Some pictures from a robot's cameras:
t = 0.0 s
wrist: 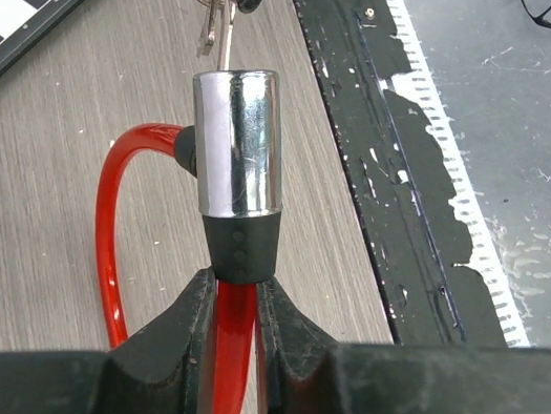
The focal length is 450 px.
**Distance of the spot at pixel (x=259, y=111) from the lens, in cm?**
11.9 centimetres

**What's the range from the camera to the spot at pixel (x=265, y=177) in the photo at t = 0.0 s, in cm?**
12.3 centimetres

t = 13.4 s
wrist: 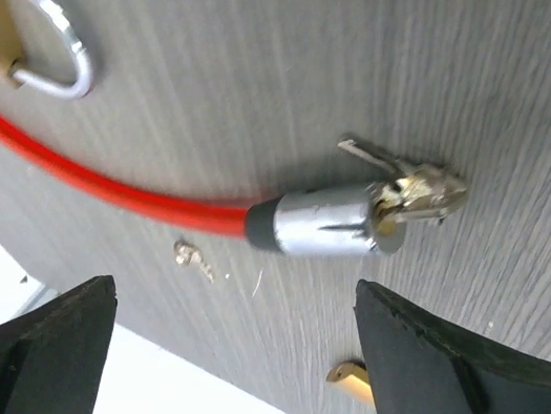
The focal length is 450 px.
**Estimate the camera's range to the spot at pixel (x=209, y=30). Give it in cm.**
14.4 centimetres

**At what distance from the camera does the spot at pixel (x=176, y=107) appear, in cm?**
18.0 centimetres

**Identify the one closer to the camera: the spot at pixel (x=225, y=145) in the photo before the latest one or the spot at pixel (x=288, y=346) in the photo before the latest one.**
the spot at pixel (x=288, y=346) in the photo before the latest one

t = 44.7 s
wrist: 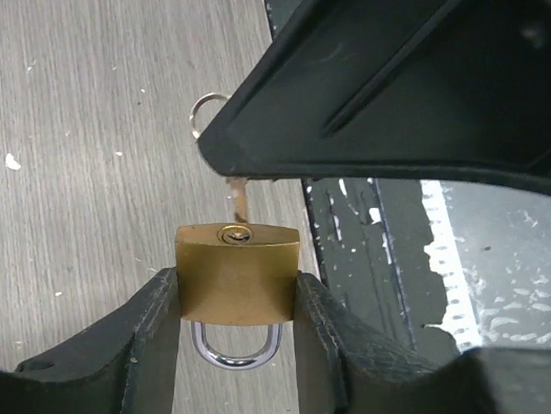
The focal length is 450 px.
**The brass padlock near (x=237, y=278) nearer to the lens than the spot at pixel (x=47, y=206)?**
yep

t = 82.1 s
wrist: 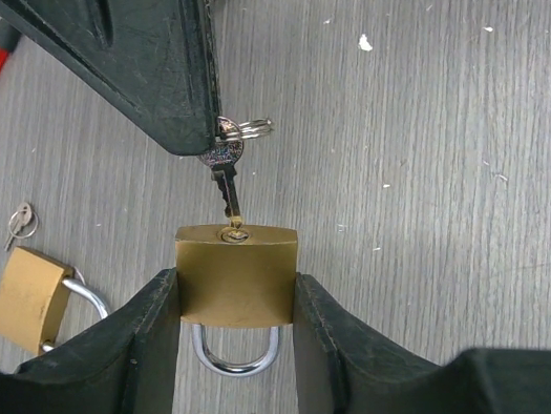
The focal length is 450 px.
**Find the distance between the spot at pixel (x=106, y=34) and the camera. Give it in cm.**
10.6 centimetres

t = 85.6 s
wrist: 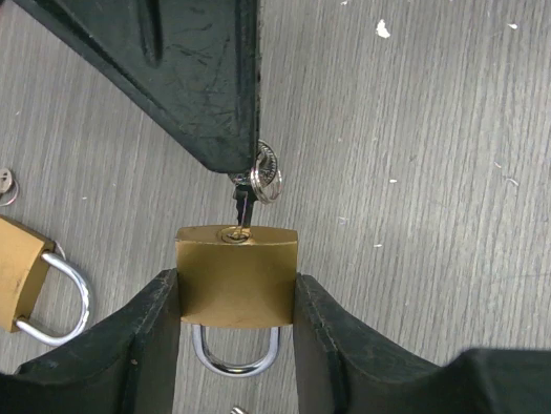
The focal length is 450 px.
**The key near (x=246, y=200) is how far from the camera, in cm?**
13.8 centimetres

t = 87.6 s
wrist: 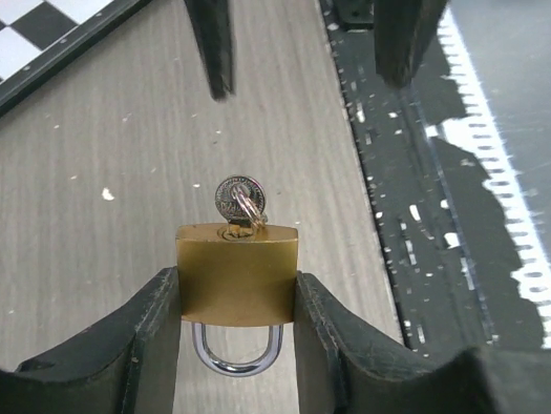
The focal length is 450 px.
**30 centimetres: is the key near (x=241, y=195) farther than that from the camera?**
nope

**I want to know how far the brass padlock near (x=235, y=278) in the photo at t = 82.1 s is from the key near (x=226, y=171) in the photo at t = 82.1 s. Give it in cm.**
3.2 centimetres

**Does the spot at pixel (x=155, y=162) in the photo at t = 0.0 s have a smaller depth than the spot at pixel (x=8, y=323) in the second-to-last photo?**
nope

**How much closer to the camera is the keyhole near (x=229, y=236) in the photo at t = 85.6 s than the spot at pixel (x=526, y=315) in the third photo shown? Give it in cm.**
25.9 centimetres

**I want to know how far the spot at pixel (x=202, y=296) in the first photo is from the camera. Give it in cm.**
11.6 centimetres

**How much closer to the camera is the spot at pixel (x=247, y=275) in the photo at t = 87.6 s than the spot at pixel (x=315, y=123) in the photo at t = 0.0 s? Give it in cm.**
28.2 centimetres

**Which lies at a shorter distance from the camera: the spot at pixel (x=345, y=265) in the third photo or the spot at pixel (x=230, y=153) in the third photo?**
the spot at pixel (x=230, y=153) in the third photo

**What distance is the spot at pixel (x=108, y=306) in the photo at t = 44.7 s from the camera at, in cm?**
26.1 centimetres

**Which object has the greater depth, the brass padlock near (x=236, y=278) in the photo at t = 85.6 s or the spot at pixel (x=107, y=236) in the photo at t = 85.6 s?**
the spot at pixel (x=107, y=236) in the photo at t = 85.6 s

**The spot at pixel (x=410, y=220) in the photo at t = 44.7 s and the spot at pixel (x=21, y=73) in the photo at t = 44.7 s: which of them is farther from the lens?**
the spot at pixel (x=410, y=220) in the photo at t = 44.7 s

